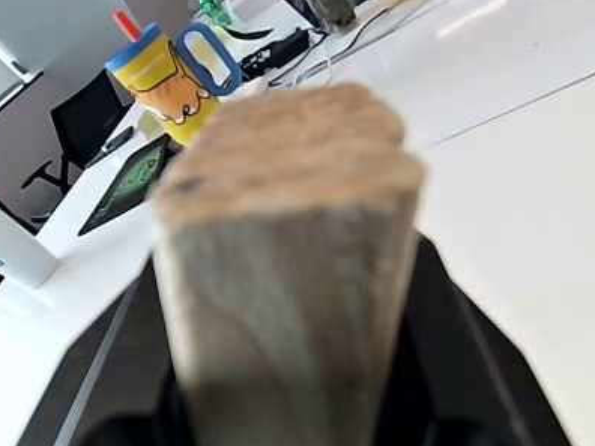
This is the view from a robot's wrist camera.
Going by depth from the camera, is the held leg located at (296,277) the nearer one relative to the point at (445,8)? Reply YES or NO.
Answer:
YES
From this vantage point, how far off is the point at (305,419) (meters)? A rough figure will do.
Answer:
0.06
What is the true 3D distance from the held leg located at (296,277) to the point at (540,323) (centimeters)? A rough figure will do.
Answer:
24
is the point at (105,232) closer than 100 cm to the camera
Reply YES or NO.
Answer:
YES
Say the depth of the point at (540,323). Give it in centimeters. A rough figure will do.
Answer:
25
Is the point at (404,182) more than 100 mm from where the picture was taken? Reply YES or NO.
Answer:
NO
